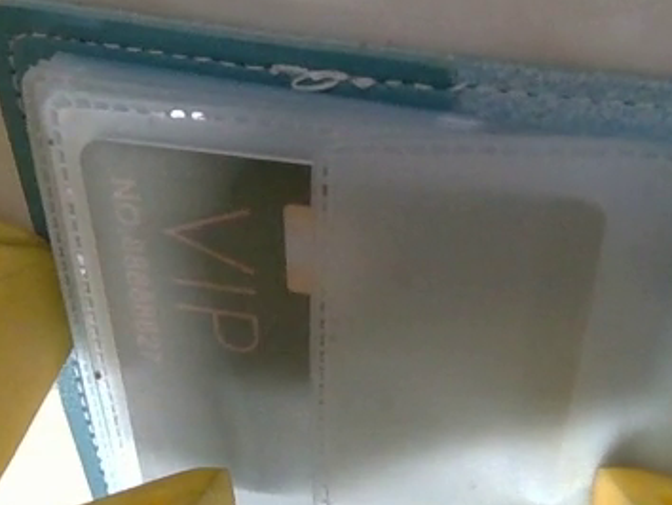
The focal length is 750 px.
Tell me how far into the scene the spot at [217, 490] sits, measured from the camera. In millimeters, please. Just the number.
88
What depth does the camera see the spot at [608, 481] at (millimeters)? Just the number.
84
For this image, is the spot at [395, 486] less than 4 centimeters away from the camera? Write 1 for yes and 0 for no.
0
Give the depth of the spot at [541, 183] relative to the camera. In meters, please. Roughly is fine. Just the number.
0.07
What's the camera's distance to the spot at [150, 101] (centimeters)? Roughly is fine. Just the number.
8
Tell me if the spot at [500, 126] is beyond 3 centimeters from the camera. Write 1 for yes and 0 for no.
1
